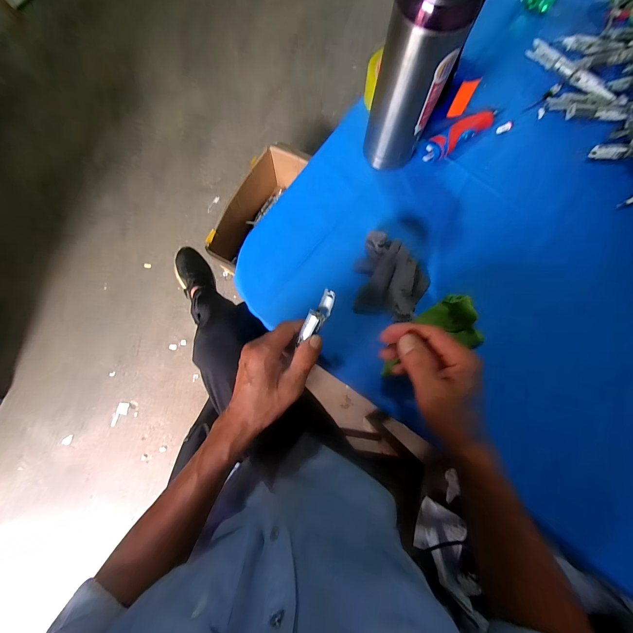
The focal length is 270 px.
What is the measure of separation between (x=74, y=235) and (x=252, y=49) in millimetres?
1083

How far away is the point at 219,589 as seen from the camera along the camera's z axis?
0.239 meters

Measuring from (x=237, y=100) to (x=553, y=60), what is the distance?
1140 mm

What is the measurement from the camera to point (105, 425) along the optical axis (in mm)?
979

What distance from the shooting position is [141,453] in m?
0.967

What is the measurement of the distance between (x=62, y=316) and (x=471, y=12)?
143.2cm

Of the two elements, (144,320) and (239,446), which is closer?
(239,446)

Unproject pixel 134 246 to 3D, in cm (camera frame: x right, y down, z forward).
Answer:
(-71.6, -27.5, 107.9)

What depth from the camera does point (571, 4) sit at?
1.605 feet

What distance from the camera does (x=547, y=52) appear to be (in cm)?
45.9

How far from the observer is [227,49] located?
1.179m

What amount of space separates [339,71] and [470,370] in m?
1.429

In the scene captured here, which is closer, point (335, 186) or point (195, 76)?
point (335, 186)

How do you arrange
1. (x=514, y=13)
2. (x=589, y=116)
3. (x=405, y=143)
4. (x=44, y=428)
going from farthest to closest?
(x=44, y=428), (x=514, y=13), (x=589, y=116), (x=405, y=143)

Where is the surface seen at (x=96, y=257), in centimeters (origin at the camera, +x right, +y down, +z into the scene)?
(-86.9, -23.1, 108.1)

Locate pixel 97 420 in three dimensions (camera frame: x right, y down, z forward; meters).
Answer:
(-0.787, 0.375, 0.983)

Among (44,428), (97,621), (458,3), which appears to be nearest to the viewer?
(97,621)

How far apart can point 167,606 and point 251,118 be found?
1.459m

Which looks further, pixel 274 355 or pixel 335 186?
pixel 335 186

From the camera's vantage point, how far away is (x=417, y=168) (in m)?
0.438

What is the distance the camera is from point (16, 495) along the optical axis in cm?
98.2

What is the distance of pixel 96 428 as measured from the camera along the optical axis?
3.207 ft

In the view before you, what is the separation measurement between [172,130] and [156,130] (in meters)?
0.072
